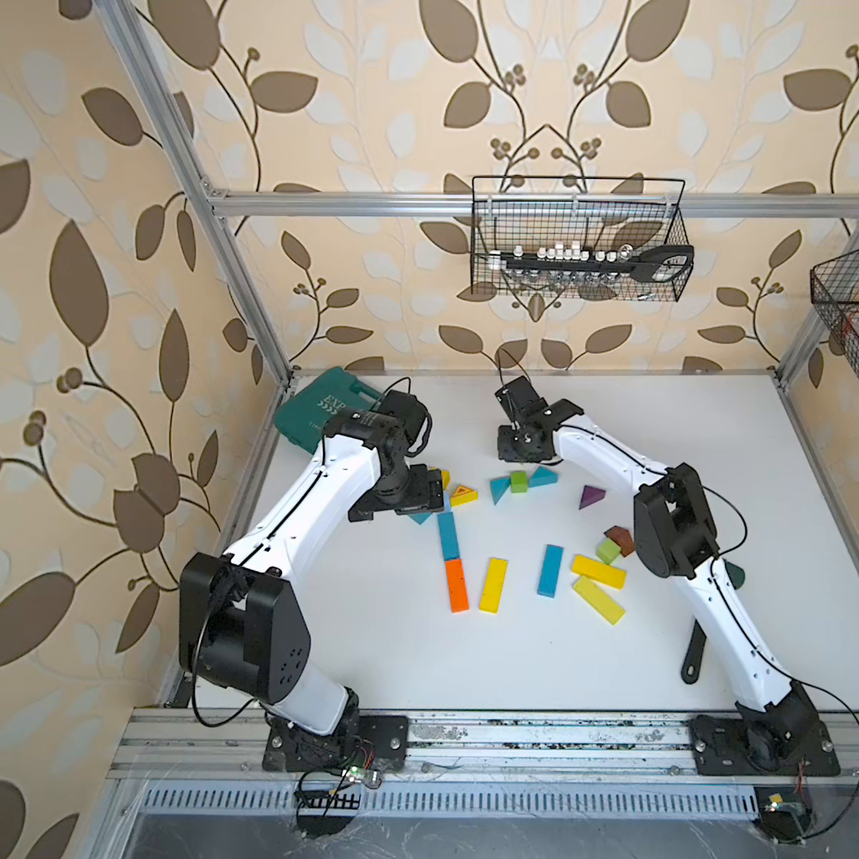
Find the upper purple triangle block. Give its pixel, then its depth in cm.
(588, 497), 99.4 cm
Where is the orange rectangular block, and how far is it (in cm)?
(457, 588), 90.1 cm
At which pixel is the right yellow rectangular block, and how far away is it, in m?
(583, 566), 0.930 m
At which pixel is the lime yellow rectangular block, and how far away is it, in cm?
(583, 585), 90.1 cm
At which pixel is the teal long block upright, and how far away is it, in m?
(552, 563), 0.932 m
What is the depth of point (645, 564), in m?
0.691
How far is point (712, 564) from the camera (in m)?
0.662
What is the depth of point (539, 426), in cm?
79.7
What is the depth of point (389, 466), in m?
0.613
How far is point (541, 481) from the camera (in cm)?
103.3
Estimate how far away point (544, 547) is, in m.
0.948
